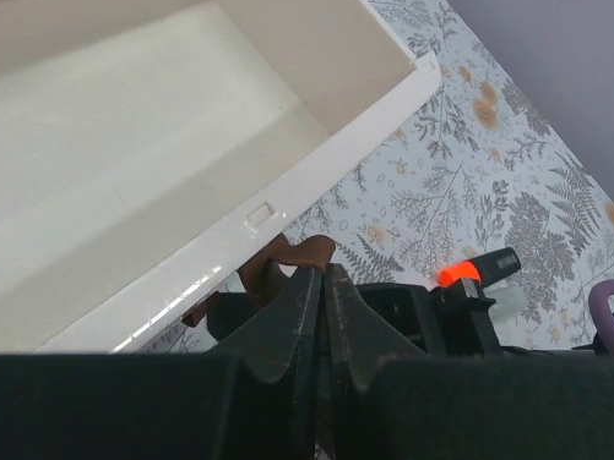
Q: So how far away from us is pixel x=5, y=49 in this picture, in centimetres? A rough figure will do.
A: 20 centimetres
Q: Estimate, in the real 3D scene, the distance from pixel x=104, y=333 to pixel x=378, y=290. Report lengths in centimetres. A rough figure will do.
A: 11 centimetres
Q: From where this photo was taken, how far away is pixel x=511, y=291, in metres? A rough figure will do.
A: 0.41 metres
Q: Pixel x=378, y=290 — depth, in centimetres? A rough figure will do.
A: 19 centimetres
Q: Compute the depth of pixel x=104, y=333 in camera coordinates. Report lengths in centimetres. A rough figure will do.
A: 12 centimetres
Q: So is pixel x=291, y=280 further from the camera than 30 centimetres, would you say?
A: no
